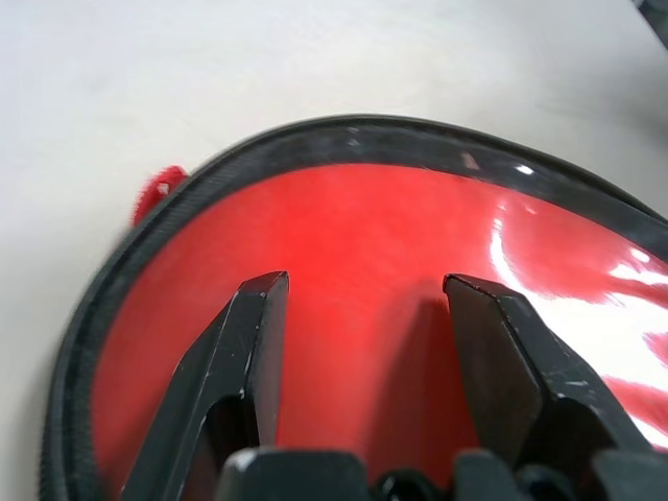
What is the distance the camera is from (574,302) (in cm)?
12.3

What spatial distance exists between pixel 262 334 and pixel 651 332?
0.382 ft

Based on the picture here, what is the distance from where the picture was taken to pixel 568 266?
13.1 centimetres

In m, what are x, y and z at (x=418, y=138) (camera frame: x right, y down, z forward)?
(0.030, -0.041, 0.146)

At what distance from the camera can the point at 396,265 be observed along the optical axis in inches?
4.70

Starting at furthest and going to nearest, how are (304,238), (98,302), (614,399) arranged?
(304,238) → (98,302) → (614,399)

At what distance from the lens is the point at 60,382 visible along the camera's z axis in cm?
7.8

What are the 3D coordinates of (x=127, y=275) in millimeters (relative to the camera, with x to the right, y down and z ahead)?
(-49, 5, 97)

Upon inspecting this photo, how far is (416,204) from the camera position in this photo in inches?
5.38

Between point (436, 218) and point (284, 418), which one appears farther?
point (436, 218)

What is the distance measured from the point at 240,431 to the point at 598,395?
0.054 m

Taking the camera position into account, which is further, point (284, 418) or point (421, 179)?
point (421, 179)

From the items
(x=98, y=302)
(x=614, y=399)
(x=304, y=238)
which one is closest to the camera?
(x=614, y=399)

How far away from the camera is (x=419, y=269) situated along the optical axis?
0.392 feet

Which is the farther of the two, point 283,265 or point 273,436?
point 283,265

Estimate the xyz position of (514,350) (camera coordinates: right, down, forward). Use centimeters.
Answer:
(3.0, 1.6, 6.9)

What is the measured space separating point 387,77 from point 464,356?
0.499 feet

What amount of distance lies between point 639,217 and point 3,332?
192 mm

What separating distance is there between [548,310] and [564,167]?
0.206 feet

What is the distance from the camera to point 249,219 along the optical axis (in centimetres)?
12.1

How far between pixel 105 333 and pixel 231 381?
42 millimetres

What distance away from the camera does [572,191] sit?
0.150 meters

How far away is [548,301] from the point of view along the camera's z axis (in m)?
0.122
